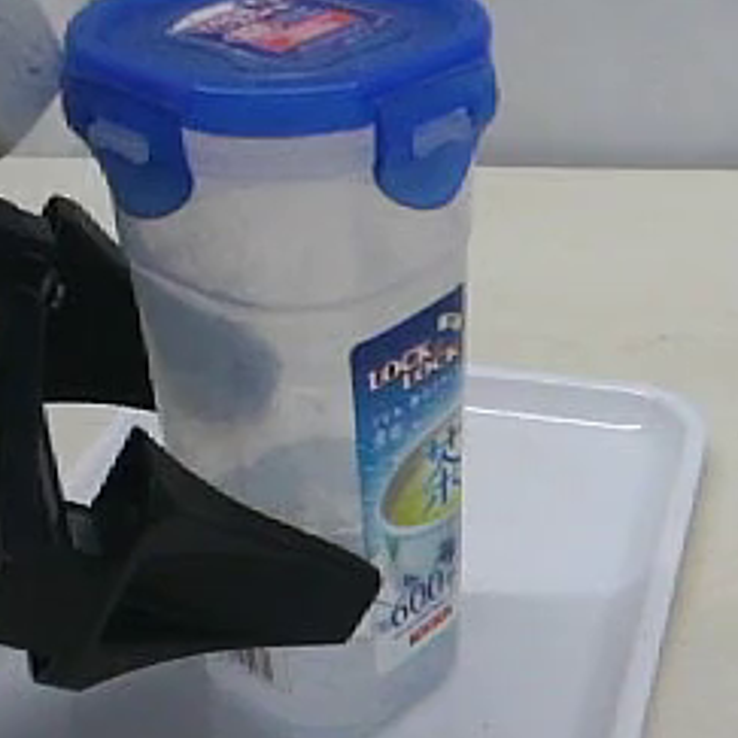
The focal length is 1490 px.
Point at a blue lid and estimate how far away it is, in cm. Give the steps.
Pixel: (244, 50)
Edges: (64, 91), (492, 77)
Apparent size = sqrt((492 - 64)^2 + (91 - 77)^2) = 428 px
Real size: about 8.0 cm
Depth = focal length * real size / apparent size = 1490 * 8.0 / 428 = 27.9 cm
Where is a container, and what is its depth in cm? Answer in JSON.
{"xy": [283, 113], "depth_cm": 26.5}
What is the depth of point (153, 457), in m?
0.311
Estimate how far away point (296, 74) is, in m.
0.269
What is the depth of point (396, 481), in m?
0.335
